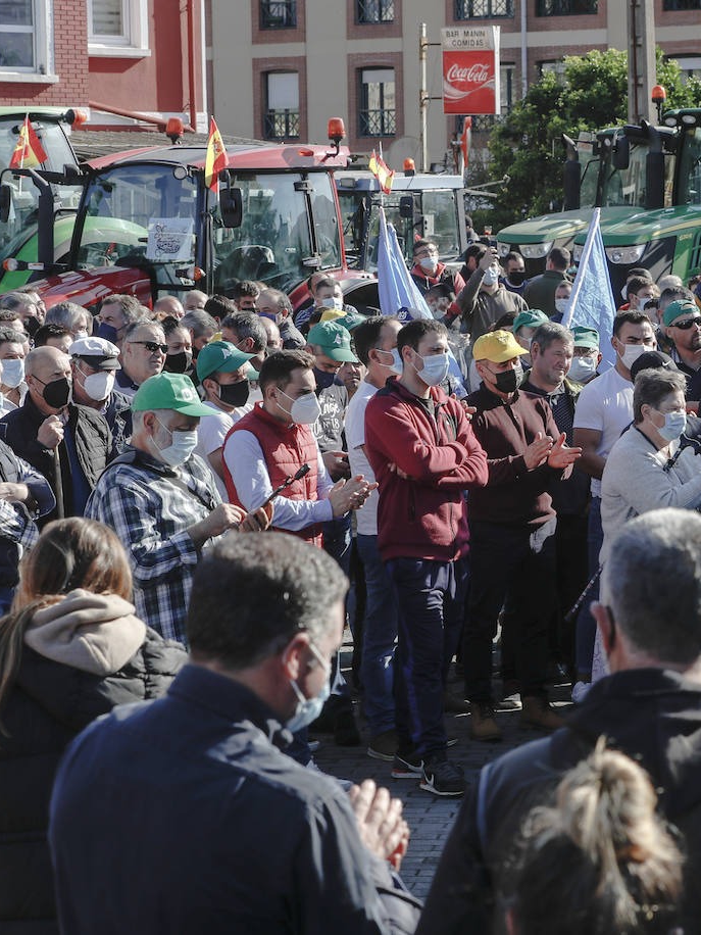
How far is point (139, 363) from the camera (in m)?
8.055
